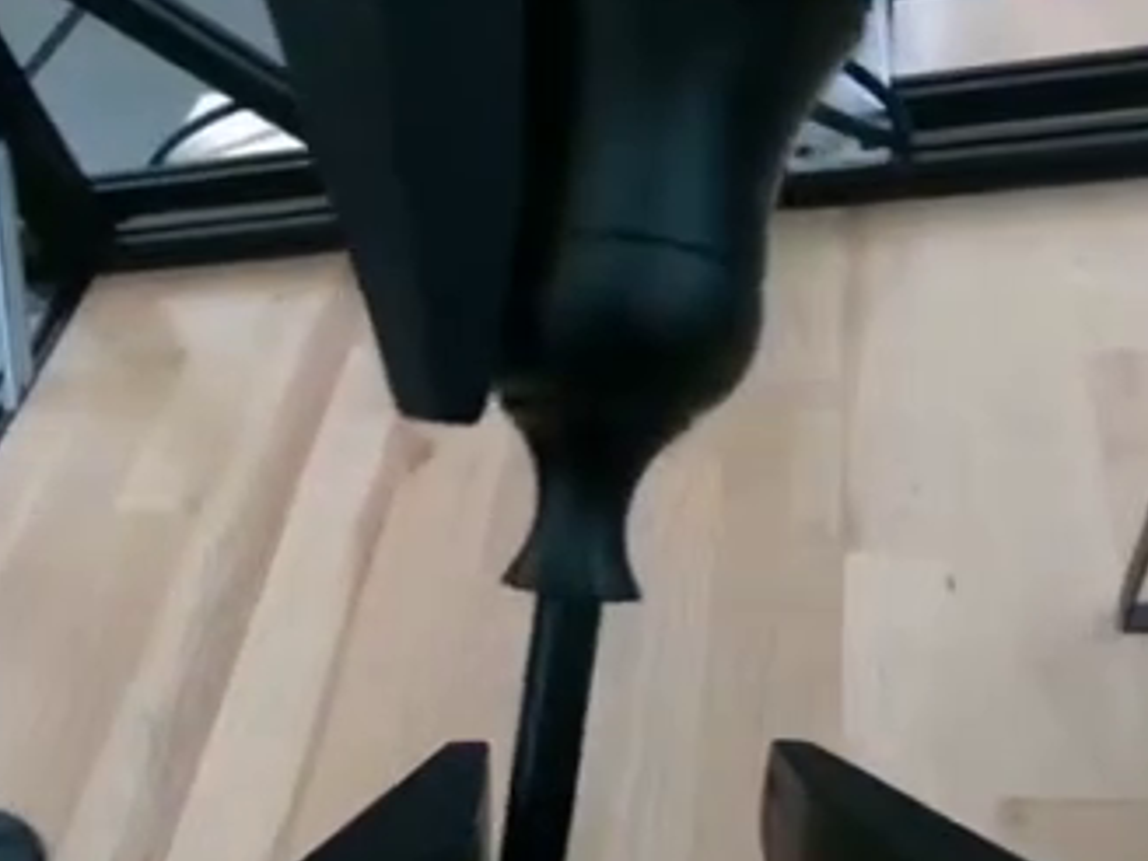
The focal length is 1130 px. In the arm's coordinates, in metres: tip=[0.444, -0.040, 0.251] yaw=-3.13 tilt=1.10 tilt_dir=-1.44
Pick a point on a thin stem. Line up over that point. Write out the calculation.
Thin stem: at (547, 747)
Where the gripper would land: (623, 781)
Gap right in the image ≈ -0.004 m
Gap up in the image ≈ -0.008 m (measured parallel to the ground, though from here the point appears above the landing spot)
Image right, in the arm's axes = (cos(yaw), sin(yaw)) = (cos(-3.13), sin(-3.13)) = (-1.000, -0.012)
Image up, in the arm's axes = (-sin(yaw), cos(yaw)) = (0.012, -1.000)
Move = gap right × image right + gap up × image up = -0.004 × (-1.000, -0.012) + (-0.008) × (0.012, -1.000) = (0.004, 0.008) m
Target = tip + move = (0.444, -0.040) + (0.004, 0.008) = (0.448, -0.032) m
Distance to move = √(0.004² + 0.008²) = 0.009 m
Already lined up (within 0.02 m)? 0.009 < 0.02, so yes
